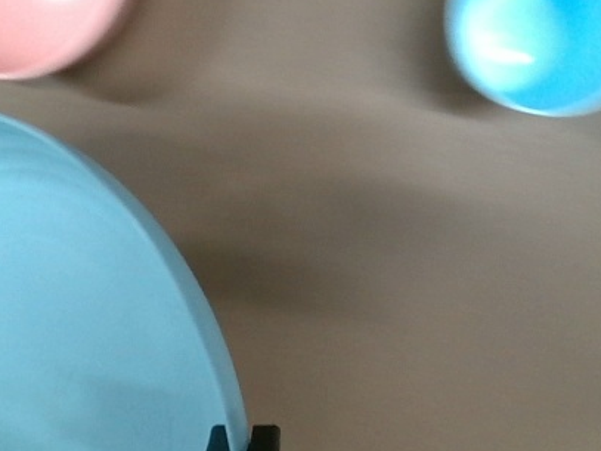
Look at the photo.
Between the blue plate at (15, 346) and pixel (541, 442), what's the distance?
The distance from the blue plate at (15, 346) to pixel (541, 442) is 11.6 inches.
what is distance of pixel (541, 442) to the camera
The distance from the camera to pixel (541, 442) comes out to 13.2 inches.
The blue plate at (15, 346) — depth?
The camera sees the blue plate at (15, 346) at a depth of 7.5 inches.
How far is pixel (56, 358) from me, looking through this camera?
Measured from the camera, pixel (56, 358) is 7.3 inches away.
